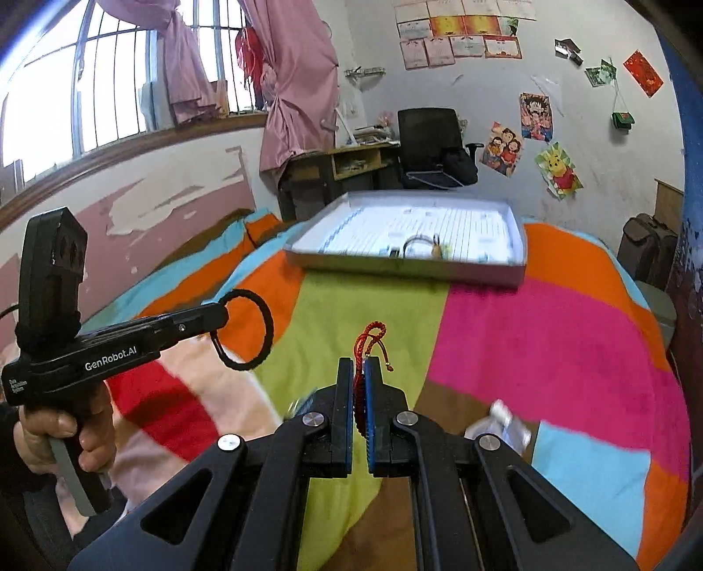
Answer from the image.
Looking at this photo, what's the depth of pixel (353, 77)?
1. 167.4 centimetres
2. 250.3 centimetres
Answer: 1.
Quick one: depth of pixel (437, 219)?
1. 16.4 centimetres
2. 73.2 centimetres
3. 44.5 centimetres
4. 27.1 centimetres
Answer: 3.
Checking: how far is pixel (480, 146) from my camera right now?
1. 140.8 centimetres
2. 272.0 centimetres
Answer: 1.
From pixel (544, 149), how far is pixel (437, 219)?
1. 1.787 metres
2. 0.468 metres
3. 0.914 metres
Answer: 1.
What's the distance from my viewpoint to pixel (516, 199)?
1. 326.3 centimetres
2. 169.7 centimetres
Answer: 2.
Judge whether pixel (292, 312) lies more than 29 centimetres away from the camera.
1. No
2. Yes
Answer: 2.
